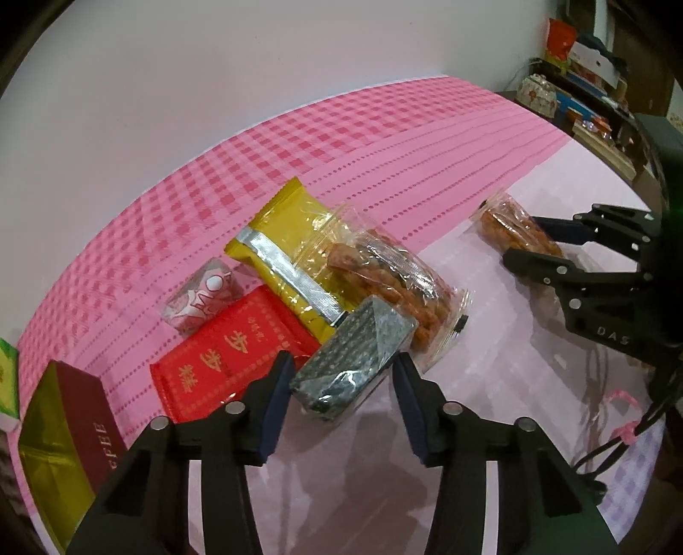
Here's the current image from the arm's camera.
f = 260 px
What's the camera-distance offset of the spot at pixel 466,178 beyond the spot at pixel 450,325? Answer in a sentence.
Subtracting the depth of the spot at pixel 450,325 from that of the spot at pixel 466,178 gives 2.8 in.
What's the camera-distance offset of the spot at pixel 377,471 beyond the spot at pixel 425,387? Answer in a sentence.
Subtracting the depth of the spot at pixel 425,387 from that of the spot at pixel 377,471 gives 0.8 in.
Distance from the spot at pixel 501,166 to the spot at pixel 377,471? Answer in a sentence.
The distance separating the spot at pixel 377,471 and the spot at pixel 501,166 is roughly 11.3 in.
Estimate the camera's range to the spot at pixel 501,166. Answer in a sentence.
Measured from the camera, the spot at pixel 501,166 is 8.5 in away.
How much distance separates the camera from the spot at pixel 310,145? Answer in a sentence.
From the lens, the spot at pixel 310,145 is about 9.8 in away.
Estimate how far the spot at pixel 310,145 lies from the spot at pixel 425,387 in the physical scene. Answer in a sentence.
The direct distance between the spot at pixel 425,387 and the spot at pixel 310,145 works out to 10.0 in.
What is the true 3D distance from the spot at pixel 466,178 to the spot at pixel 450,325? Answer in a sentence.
The vector from the spot at pixel 466,178 to the spot at pixel 450,325 has a length of 5.9 in.
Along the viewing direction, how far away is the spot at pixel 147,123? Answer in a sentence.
From the viewpoint of this photo, the spot at pixel 147,123 is 8.0 in away.
